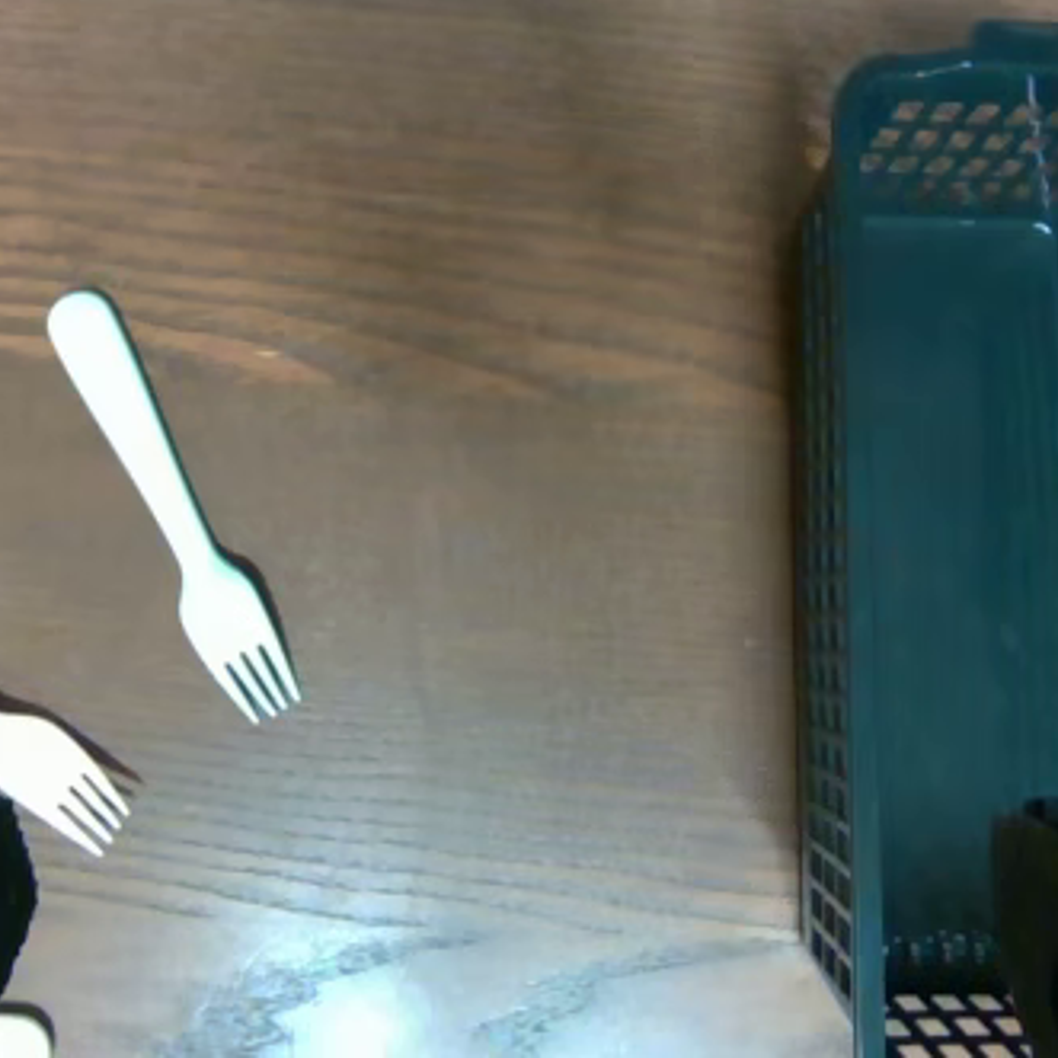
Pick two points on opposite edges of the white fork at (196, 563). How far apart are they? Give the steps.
Physical span: about 16.1 cm
Edges: (64, 295), (271, 714)
Span in pixels = sqrt((271 - 64)^2 + (714 - 295)^2) = 467 px
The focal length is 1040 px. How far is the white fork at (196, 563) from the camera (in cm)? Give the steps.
Depth = focal length * physical span / span in pixels = 1040 * 16.1 / 467 = 35.9 cm
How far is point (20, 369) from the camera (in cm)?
35.9
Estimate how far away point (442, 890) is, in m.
0.345
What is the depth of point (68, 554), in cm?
35.2
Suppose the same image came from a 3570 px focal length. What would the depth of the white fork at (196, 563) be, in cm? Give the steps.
Depth = focal length * physical span / span in pixels = 3570 * 16.1 / 467 = 123.1 cm
